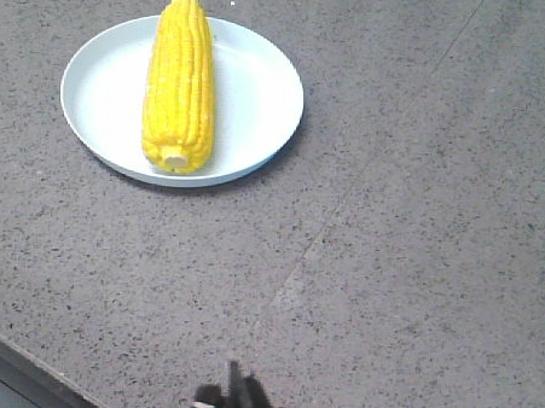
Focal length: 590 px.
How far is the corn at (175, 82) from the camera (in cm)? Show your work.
Actual size ≈ 4.7 cm
Endpoints: (148, 82), (213, 82)
Apparent size = 213 − 148 = 65 px
Distance = focal length × actual size ÷ apparent size = 590 × 4.7 ÷ 65 = 42.7 cm
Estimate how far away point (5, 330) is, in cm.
35.6
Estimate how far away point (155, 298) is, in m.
0.376
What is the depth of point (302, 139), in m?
0.463
